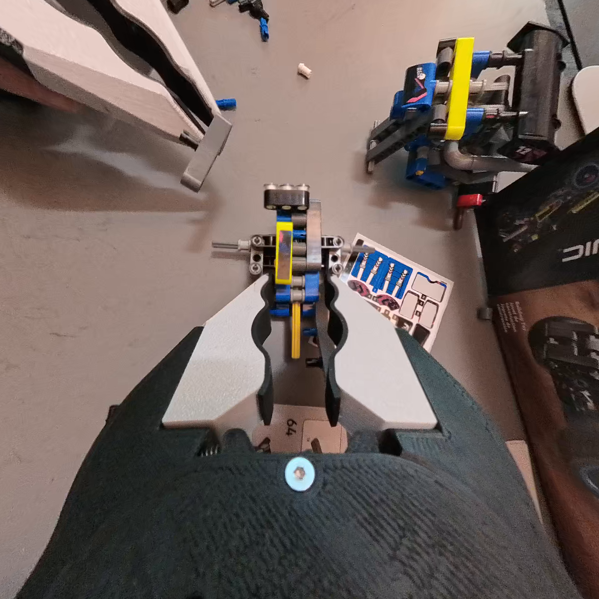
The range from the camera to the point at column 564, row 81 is 22.3 centimetres.
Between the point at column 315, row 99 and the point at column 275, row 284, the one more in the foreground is the point at column 275, row 284.
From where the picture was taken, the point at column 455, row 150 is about 15.1 centimetres away.
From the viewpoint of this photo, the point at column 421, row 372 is 7.6 centimetres away.
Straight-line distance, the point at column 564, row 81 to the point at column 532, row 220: 19.3 centimetres.
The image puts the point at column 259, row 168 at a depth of 17.8 centimetres.
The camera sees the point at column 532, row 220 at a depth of 14.7 centimetres.
